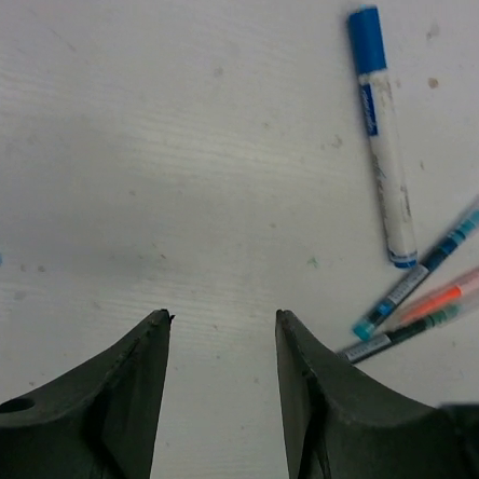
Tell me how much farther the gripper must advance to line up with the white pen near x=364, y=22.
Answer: About 5.6 inches.
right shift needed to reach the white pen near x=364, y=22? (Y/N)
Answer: Y.
